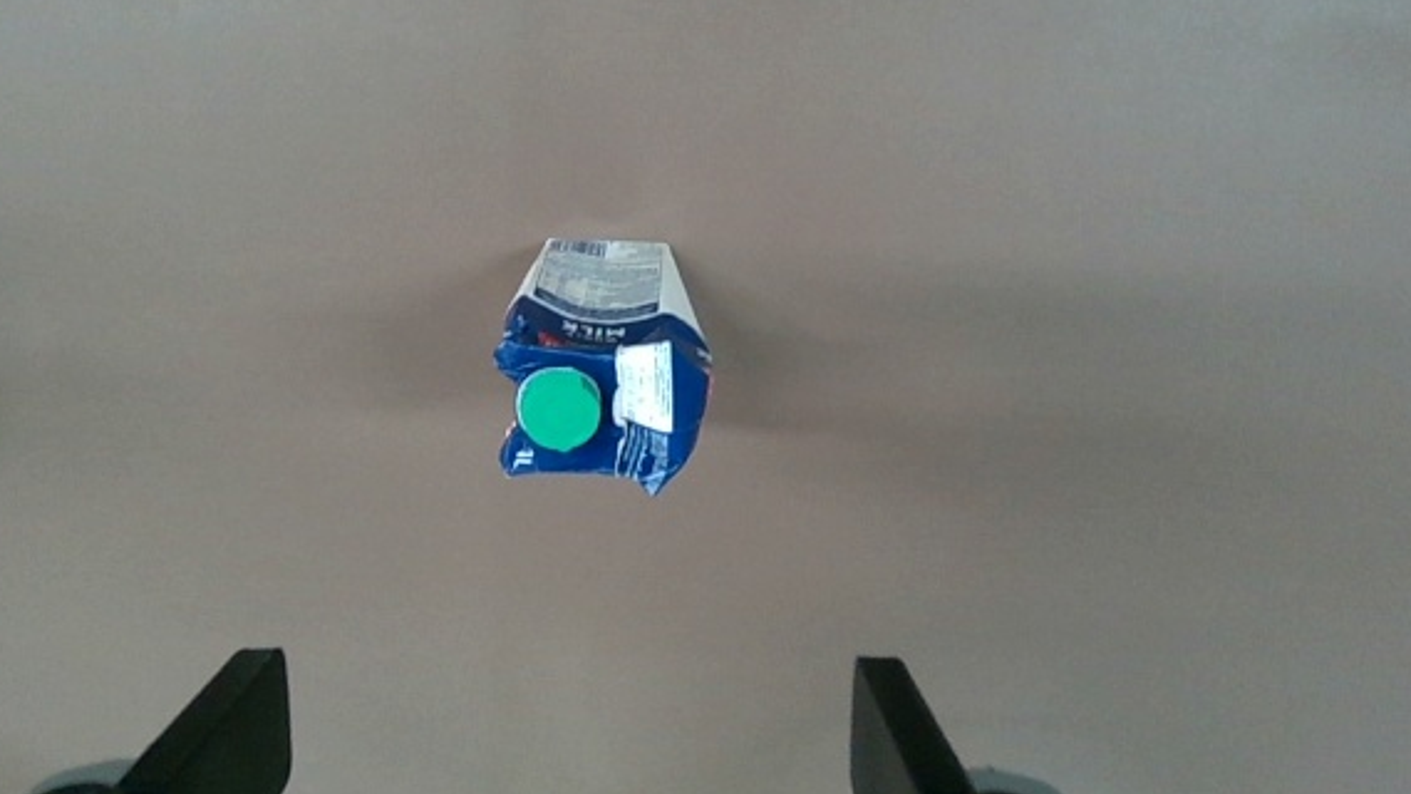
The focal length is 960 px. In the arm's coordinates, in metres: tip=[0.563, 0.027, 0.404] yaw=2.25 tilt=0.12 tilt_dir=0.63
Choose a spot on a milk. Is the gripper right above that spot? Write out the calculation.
Milk: pixel (598, 390)
Spot straight below the gripper: (612, 354)
Gap right in the image ≈ -0.006 m
Gap up in the image ≈ -0.016 m
Image right, in the arm's axes = (cos(yaw), sin(yaw)) = (cos(2.25), sin(2.25)) = (-0.628, 0.778)
Image up, in the arm's axes = (-sin(yaw), cos(yaw)) = (-0.778, -0.628)
Move = gap right × image right + gap up × image up = -0.006 × (-0.628, 0.778) + (-0.016) × (-0.778, -0.628) = (0.016, 0.005) m
Target = tip + move = (0.563, 0.027) + (0.016, 0.005) = (0.579, 0.032) m
Length of the move = √(0.016² + 0.005²) = 0.017 m
Lined up (within 0.02 m)? 0.017 < 0.02, so yes
